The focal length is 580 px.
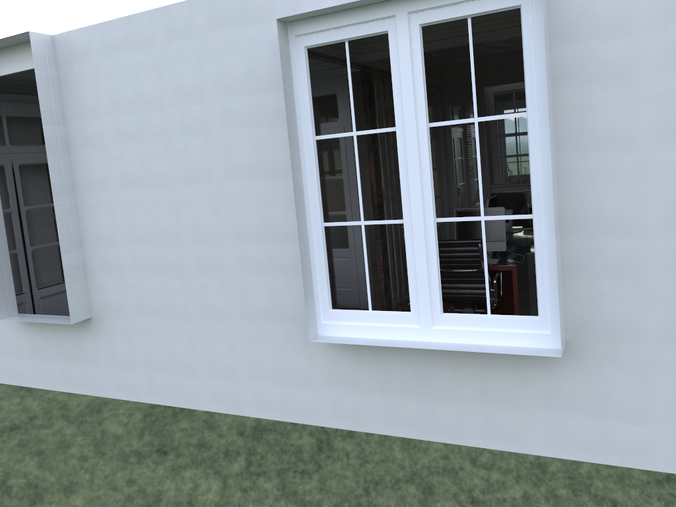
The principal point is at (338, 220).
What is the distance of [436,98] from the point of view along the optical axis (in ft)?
28.8

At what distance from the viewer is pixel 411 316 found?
11.5 feet

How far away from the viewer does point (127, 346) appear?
15.6ft

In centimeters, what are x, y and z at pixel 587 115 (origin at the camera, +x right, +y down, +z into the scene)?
(131, -55, 306)

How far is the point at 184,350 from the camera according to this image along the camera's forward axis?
451 centimetres

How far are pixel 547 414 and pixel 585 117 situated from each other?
66.3 inches

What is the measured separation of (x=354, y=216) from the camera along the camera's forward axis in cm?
690

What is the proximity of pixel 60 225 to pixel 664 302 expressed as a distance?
4.25 metres

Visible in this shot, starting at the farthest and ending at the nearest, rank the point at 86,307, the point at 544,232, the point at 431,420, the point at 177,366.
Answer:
the point at 86,307 > the point at 177,366 > the point at 431,420 > the point at 544,232

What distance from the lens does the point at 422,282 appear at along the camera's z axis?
344 centimetres

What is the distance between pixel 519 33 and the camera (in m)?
5.31

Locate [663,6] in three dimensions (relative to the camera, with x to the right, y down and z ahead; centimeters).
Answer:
(159, -104, 285)

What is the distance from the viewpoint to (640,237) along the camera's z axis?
9.94ft

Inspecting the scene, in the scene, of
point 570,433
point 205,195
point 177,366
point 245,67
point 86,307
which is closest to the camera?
point 570,433

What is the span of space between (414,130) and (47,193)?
5.18 meters

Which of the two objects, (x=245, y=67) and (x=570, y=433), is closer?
(x=570, y=433)

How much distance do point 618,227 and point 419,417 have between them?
1.68 meters

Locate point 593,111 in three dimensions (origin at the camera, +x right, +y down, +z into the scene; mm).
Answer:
(1330, -571, 3047)

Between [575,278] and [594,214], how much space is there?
0.37 metres

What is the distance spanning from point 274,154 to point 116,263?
1.75 meters

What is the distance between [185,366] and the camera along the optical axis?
4.52 metres

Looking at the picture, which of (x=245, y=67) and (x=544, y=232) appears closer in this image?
(x=544, y=232)

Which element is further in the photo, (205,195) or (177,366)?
(177,366)
